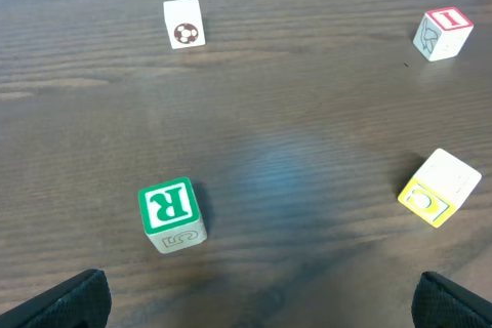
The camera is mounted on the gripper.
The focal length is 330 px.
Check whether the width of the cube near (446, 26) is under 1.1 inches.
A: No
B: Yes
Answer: A
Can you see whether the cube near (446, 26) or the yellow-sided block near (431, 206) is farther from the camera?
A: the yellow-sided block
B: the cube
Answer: B
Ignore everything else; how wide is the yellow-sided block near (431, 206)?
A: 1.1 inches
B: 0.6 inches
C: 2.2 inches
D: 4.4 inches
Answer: A
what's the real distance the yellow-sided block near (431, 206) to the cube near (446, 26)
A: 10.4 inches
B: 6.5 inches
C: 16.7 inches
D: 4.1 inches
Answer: B
